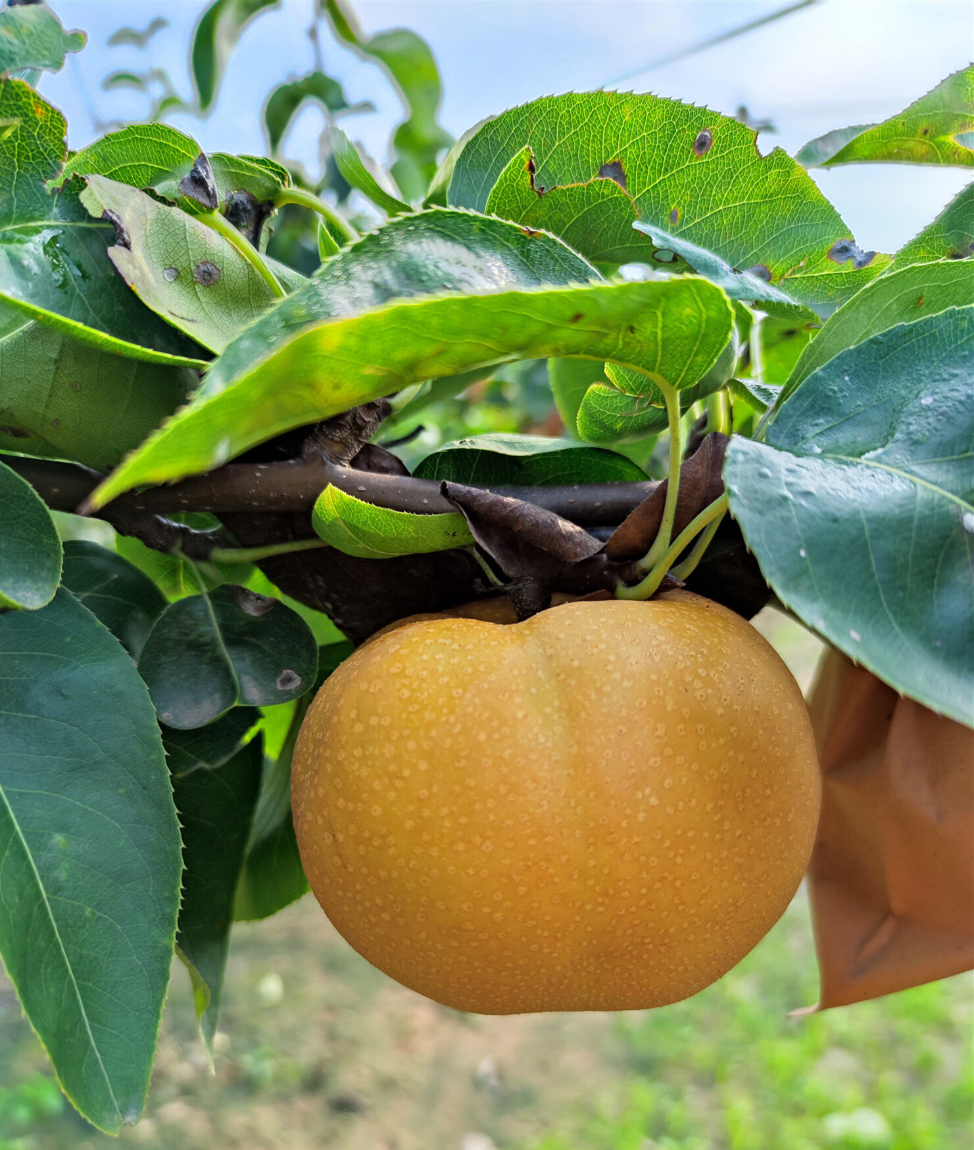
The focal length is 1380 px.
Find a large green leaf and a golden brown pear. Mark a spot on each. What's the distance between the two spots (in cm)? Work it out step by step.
Large green leaf: at (433, 351), depth ≈ 22.6 cm
Golden brown pear: at (560, 804), depth ≈ 24.4 cm
Gap in the image plane ≈ 8.1 cm
Depth gap = 24.4 − 22.6 = 1.8 cm
Total distance = √(gap in the image plane² + depth gap²) = √(8.1² + 1.8²) = 8.3 cm
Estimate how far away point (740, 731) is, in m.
0.253
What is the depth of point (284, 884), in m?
0.350
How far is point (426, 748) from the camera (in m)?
0.248
